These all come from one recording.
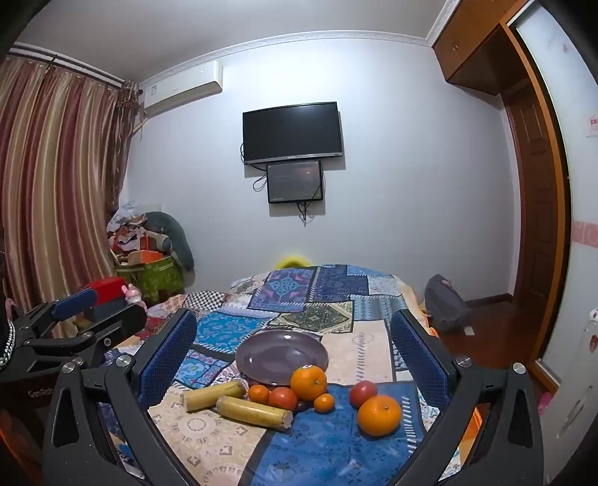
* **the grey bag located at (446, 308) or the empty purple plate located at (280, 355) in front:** the empty purple plate
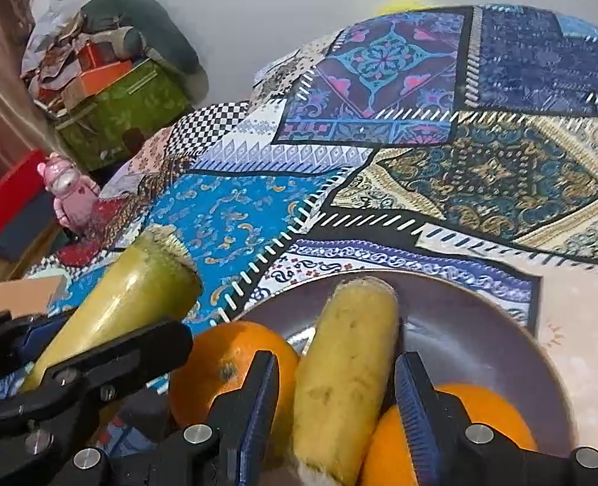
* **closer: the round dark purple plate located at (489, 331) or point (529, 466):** point (529, 466)
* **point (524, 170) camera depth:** 28 centimeters
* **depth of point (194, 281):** 13 centimeters
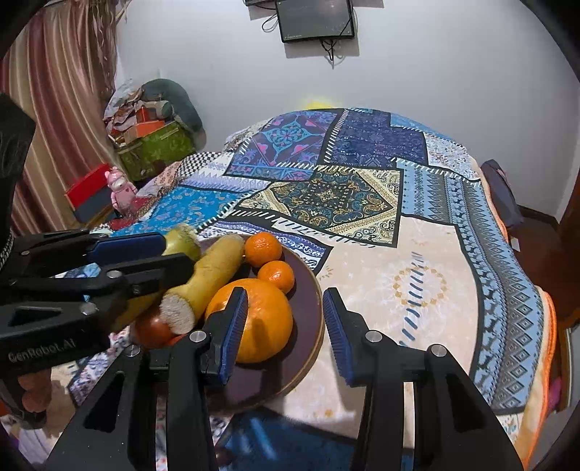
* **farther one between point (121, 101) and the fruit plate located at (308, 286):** point (121, 101)
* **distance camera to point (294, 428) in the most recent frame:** 12 centimeters
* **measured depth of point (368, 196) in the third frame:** 34 centimeters
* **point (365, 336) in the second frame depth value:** 15 centimeters
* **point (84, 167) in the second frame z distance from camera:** 147 centimeters
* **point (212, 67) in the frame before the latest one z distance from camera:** 146 centimeters
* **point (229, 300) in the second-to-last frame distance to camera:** 24 centimeters
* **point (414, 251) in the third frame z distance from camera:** 24 centimeters
